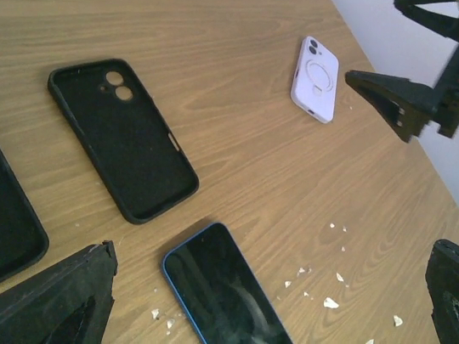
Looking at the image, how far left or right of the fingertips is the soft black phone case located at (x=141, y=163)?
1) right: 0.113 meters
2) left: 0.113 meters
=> 2
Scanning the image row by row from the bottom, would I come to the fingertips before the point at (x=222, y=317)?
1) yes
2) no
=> 2
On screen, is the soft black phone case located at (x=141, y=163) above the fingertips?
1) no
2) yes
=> 2
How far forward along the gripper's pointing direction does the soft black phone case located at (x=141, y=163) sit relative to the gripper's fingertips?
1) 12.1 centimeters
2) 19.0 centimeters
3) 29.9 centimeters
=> 2
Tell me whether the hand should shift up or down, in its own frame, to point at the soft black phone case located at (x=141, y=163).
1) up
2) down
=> 2
